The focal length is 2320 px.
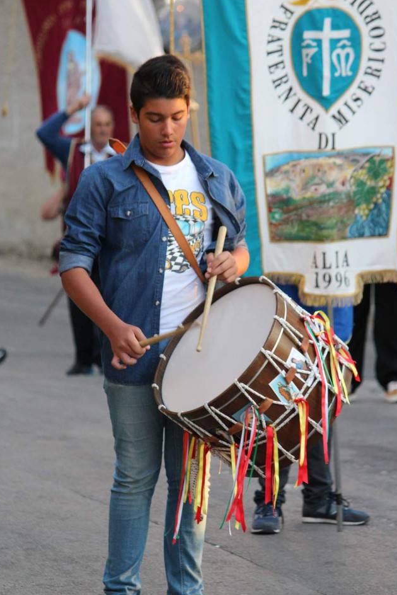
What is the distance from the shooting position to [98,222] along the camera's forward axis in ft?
24.1

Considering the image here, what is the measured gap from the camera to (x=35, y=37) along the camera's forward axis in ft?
81.8

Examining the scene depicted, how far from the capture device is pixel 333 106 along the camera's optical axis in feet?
34.4

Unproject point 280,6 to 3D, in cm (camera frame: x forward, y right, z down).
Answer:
(1054, 37, -132)

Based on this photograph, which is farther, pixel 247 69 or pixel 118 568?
pixel 247 69

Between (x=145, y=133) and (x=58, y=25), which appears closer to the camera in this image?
(x=145, y=133)

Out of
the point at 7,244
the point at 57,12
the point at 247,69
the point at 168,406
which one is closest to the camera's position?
the point at 168,406

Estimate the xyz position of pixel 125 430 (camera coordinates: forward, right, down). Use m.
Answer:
(7.43, -0.23, 0.42)

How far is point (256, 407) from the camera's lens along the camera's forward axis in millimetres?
7086

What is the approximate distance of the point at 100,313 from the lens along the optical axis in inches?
282

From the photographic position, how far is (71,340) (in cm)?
2198

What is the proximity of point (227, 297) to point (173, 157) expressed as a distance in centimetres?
49

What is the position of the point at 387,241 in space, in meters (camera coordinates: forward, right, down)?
(10.85, 0.88, -0.26)

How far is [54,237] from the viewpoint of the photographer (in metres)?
32.3

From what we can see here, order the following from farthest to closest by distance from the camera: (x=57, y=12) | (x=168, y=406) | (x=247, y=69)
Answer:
(x=57, y=12), (x=247, y=69), (x=168, y=406)

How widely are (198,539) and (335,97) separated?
11.0ft

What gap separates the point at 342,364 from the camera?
782 cm

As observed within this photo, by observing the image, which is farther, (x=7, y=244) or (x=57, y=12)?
(x=7, y=244)

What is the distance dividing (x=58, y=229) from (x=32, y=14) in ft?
28.3

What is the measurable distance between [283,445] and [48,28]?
1774 centimetres

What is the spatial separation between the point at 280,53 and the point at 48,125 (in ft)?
25.6

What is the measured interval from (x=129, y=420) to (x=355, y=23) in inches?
140

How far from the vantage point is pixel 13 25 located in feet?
98.9
